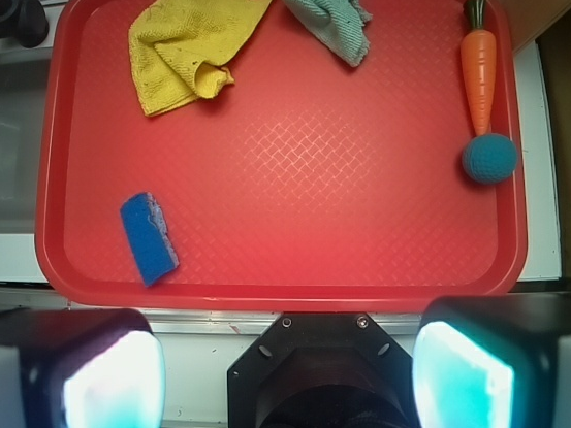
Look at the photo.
**Question:** What depth would a depth sensor at the camera report for the crumpled yellow cloth @ (x=189, y=45)? Tell me briefly.
**Answer:** It's roughly 295 mm from the lens.

**Question:** depth of the red tray @ (x=294, y=286)
Tell me briefly.
**Answer:** The depth is 292 mm.

**Question:** Let me know the depth of the grey cloth @ (x=327, y=7). Tell me briefly.
**Answer:** It's about 280 mm away.

**Question:** Compute the depth of the blue-and-white sponge @ (x=150, y=237) in camera coordinates. Tell me briefly.
**Answer:** The blue-and-white sponge @ (x=150, y=237) sits about 277 mm away.

**Question:** Estimate depth: the toy carrot @ (x=478, y=66). Tell me briefly.
**Answer:** Maybe 287 mm.

